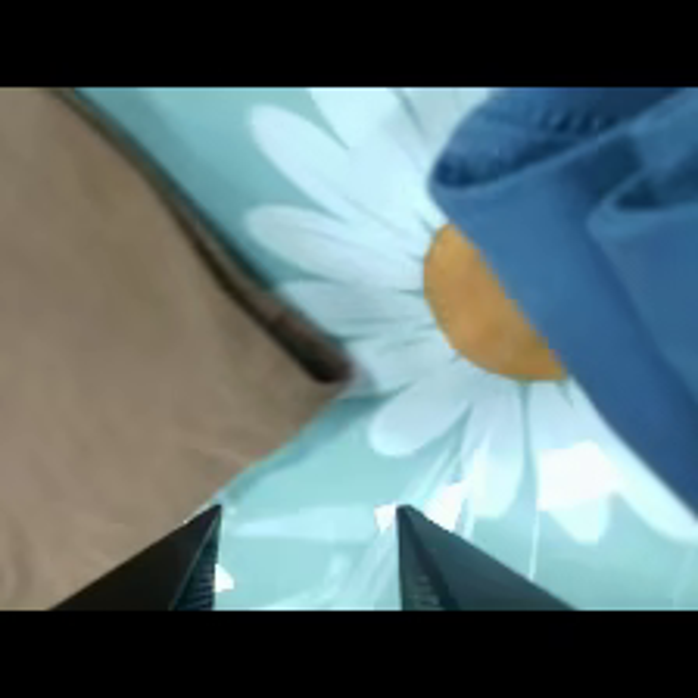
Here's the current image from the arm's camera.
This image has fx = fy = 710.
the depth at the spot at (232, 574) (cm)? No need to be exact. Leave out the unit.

30

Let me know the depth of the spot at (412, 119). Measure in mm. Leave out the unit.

136

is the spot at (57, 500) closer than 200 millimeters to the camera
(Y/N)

N

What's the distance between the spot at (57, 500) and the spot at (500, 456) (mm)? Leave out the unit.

227

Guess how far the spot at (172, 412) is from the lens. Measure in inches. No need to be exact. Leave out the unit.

9

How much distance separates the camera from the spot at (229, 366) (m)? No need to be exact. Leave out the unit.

0.21

